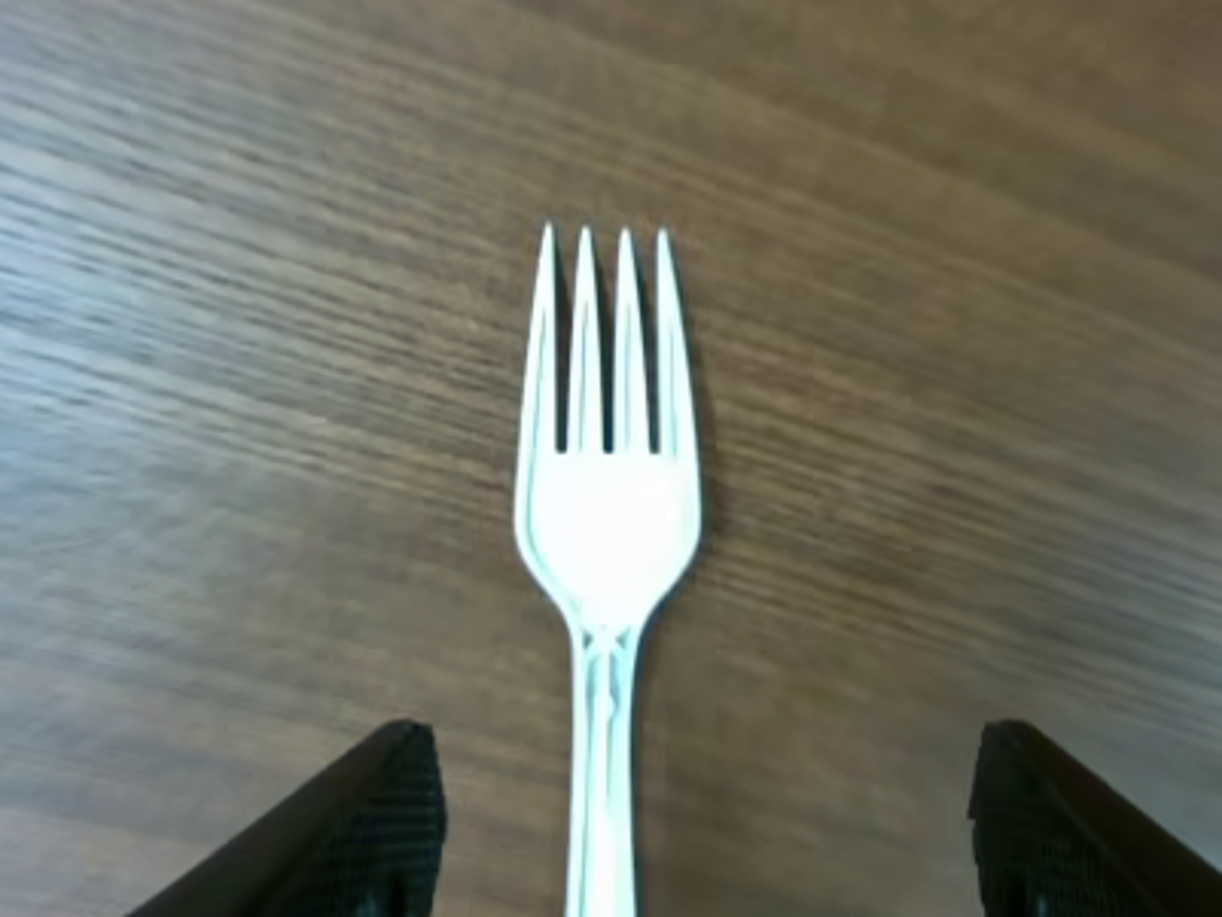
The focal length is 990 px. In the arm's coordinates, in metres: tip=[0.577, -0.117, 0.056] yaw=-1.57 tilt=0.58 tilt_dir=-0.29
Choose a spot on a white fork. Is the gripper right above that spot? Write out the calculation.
White fork: at (604, 495)
Where the gripper would land: (639, 669)
Error right in the image ≈ -0.006 m
Error up in the image ≈ 0.027 m
Image right, in the arm's axes = (cos(yaw), sin(yaw)) = (cos(-1.57), sin(-1.57)) = (0.001, -1.000)
Image up, in the arm's axes = (-sin(yaw), cos(yaw)) = (1.000, 0.001)
Move = error right × image right + error up × image up = -0.006 × (0.001, -1.000) + 0.027 × (1.000, 0.001) = (0.027, 0.006) m
New position = tip + move = (0.577, -0.117) + (0.027, 0.006) = (0.604, -0.111) m
Length of the move = √(0.027² + 0.006²) = 0.028 m
Lined up (within 0.02 m)? 0.028 ≥ 0.02, so no
